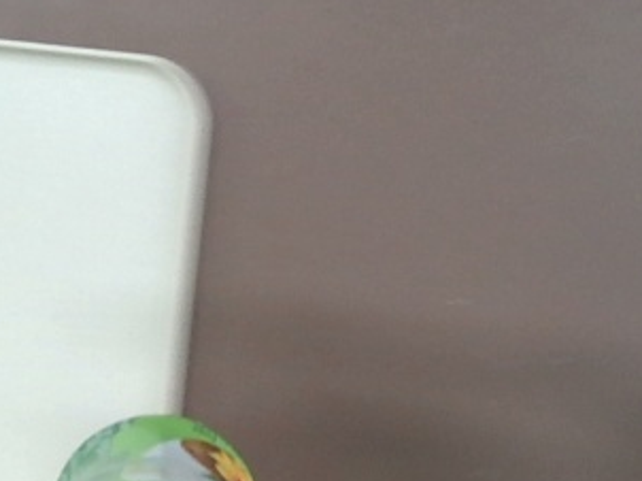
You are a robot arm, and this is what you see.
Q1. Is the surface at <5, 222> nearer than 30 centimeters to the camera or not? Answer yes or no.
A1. No

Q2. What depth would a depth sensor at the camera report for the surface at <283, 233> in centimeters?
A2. Roughly 45.5 centimeters from the viewpoint.

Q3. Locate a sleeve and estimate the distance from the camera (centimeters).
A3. I can't spot any sleeve.

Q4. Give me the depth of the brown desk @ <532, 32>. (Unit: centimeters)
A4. Maybe 45.9 centimeters.

